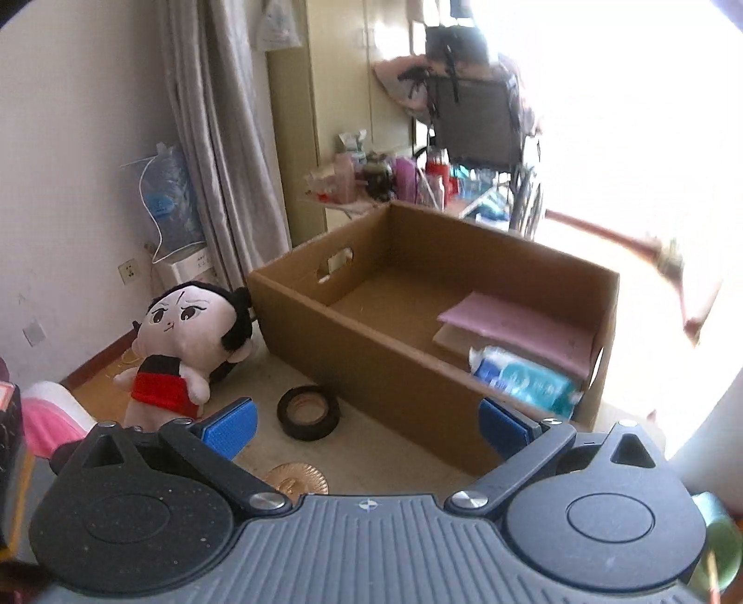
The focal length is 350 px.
Would a hand coming straight in from the right edge of the frame pass the black tape roll's horizontal position before reaching the pink-covered notepad's?
(A) no
(B) yes
=> (A)
Of the pink-covered notepad and the black tape roll, how many sit further right in the photo than the black tape roll: one or none?
(A) none
(B) one
=> (B)
If this photo were printed across a two-page spread, which page would the plush doll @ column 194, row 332 be on, left or right?
(A) left
(B) right
=> (A)
